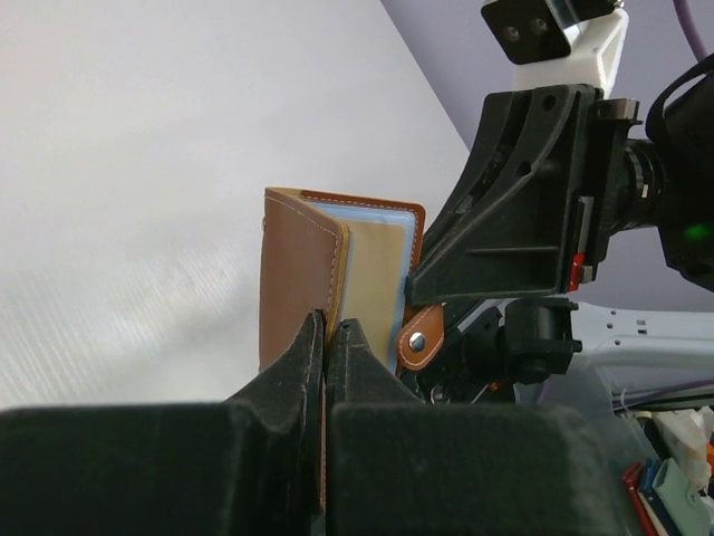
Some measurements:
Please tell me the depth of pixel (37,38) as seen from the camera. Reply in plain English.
Looking through the camera, pixel (37,38) is about 39.2 centimetres away.
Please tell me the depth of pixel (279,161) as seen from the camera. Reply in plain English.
Looking through the camera, pixel (279,161) is about 50.6 centimetres away.
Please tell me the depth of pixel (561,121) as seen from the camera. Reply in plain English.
Looking through the camera, pixel (561,121) is about 19.6 centimetres away.
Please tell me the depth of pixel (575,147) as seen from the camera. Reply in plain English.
Looking through the camera, pixel (575,147) is about 20.0 centimetres away.
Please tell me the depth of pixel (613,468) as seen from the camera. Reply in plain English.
Looking through the camera, pixel (613,468) is about 68.7 centimetres away.
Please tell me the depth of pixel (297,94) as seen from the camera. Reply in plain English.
Looking through the camera, pixel (297,94) is about 56.1 centimetres away.
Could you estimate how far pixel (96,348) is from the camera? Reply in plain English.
Pixel (96,348) appears at a camera distance of 33.8 centimetres.
